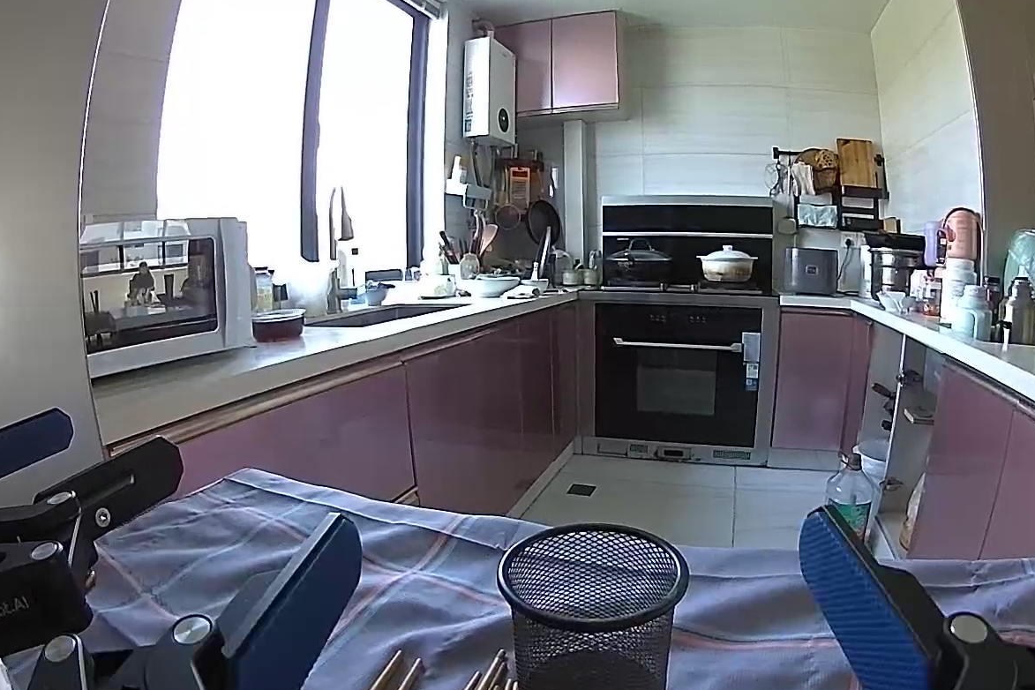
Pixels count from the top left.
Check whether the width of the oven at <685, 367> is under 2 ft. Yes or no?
No
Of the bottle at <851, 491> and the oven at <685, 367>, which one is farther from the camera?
The oven
